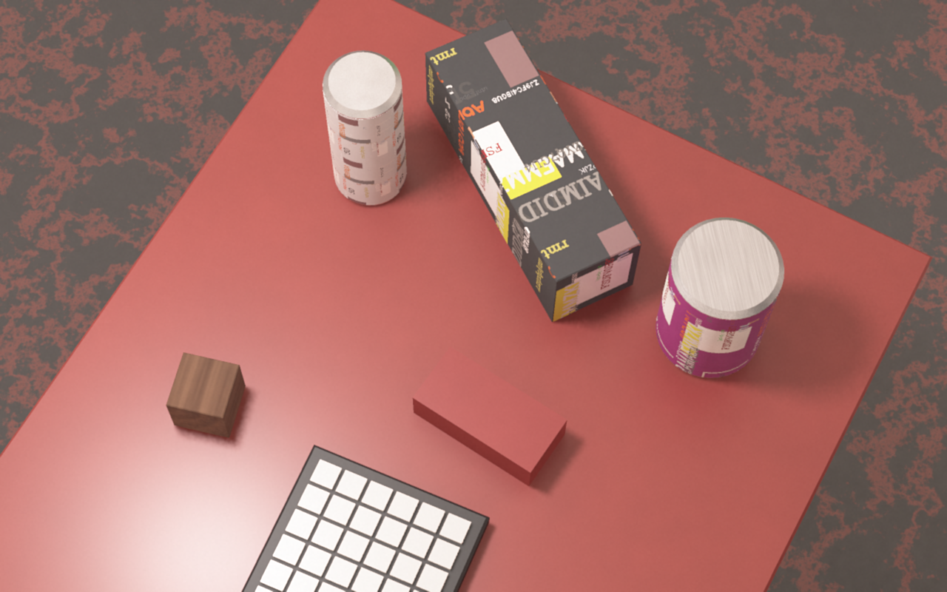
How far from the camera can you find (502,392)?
4.017ft

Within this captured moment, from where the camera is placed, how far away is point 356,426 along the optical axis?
1.245 metres

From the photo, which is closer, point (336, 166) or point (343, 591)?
point (343, 591)

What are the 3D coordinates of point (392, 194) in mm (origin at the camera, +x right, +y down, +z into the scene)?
(-59, -74, 1307)

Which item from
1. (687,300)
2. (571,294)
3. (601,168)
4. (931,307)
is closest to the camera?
(687,300)

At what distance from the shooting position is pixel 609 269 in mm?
1242

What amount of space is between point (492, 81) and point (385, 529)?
1.071ft

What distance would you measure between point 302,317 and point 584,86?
3.532 feet

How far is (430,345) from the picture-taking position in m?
1.270

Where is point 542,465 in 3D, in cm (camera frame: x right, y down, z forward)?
(4.7, 11.6, 123.2)

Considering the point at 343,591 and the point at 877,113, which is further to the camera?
the point at 877,113

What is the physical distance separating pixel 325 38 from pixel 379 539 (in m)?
0.404

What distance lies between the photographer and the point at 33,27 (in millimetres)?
2314

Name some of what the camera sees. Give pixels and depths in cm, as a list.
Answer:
- cube [206,394]: 121.1 cm

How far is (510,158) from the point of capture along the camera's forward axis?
49.35 inches

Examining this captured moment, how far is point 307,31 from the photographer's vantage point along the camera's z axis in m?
1.377

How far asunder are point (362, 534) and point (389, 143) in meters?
0.267

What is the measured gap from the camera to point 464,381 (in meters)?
1.228
